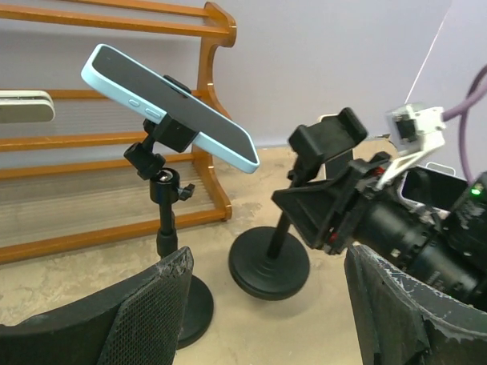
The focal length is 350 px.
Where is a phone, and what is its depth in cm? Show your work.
Pixel: (115, 75)
Endpoints: (89, 59), (258, 160)
Span in pixels = sqrt((258 - 89)^2 + (160 - 59)^2) = 197 px
True span: about 14.7 cm
Distance from the camera = focal length * true span / span in pixels = 350 * 14.7 / 197 = 26.1 cm
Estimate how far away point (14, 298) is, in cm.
41.5
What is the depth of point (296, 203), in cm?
35.8
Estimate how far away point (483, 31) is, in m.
0.81
